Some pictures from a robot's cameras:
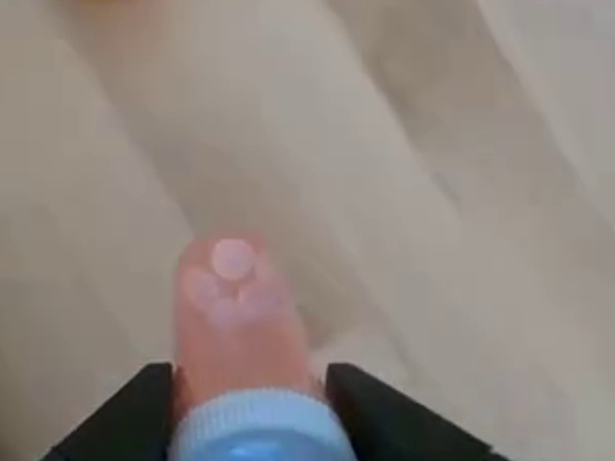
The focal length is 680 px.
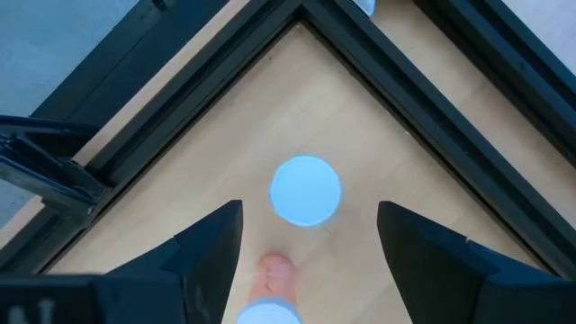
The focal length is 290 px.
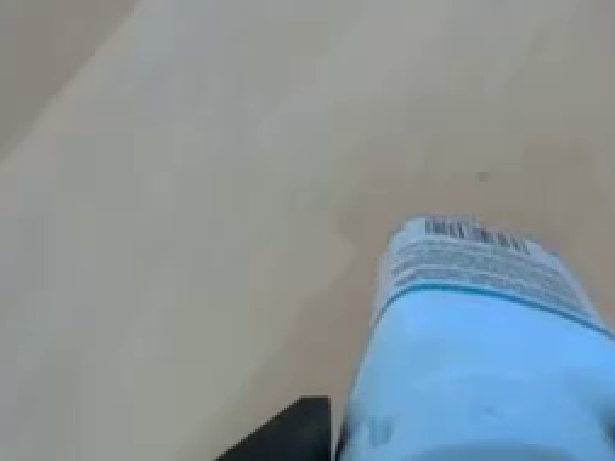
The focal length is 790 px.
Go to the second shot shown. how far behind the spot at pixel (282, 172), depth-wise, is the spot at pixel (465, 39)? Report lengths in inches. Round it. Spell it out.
Two inches.

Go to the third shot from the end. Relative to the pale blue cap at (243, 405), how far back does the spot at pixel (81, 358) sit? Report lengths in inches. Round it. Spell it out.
Seven inches.

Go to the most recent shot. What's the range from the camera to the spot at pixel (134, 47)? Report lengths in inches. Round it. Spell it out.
Nine inches.

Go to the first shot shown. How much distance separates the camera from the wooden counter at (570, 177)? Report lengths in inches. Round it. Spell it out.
Eleven inches.

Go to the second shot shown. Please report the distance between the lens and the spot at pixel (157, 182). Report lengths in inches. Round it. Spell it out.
Seven inches.

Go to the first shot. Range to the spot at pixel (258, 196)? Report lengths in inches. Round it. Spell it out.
Eleven inches.

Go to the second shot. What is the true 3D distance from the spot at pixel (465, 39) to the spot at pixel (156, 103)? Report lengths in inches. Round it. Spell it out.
Seven inches.

